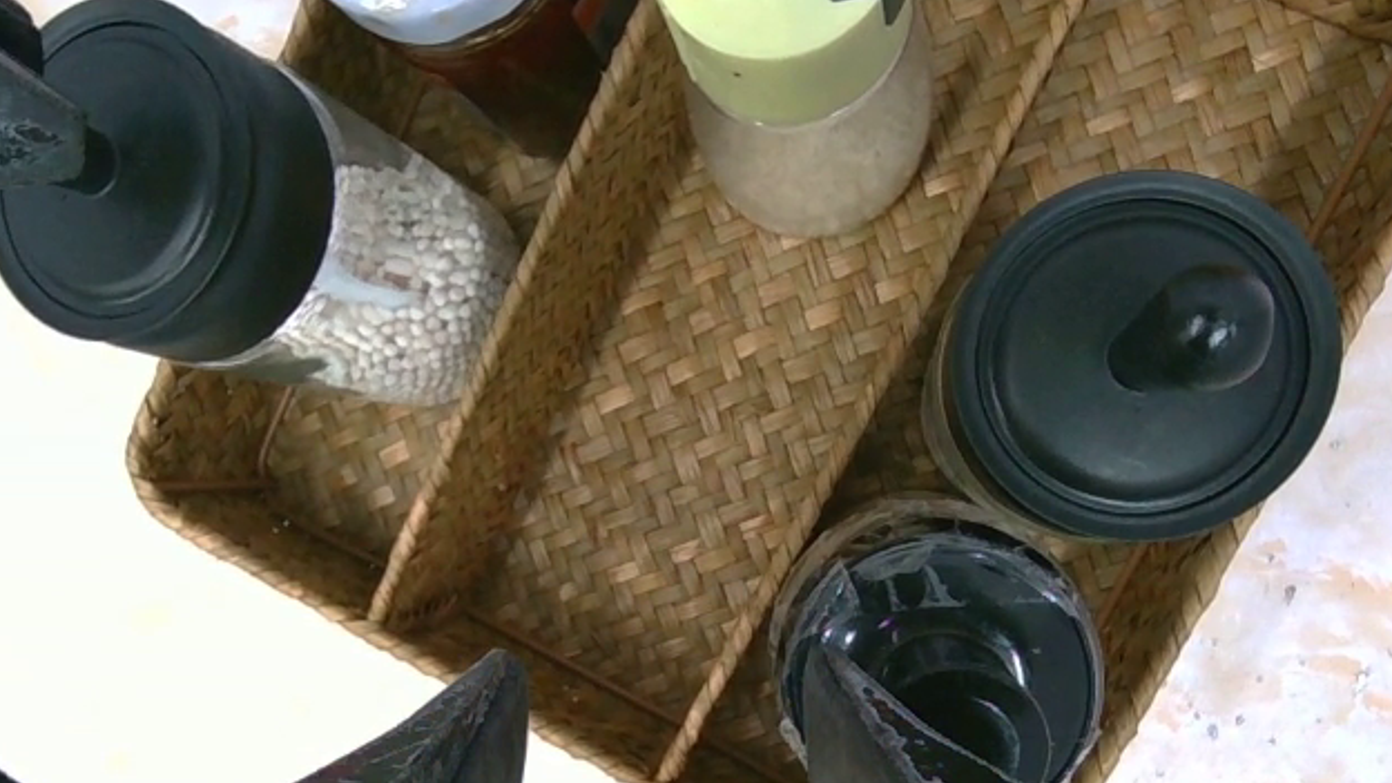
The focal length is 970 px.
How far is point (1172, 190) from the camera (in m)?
0.156
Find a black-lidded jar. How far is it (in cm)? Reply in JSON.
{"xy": [1125, 449], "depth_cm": 15.8}
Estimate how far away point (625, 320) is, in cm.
28.7
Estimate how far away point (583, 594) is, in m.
0.296
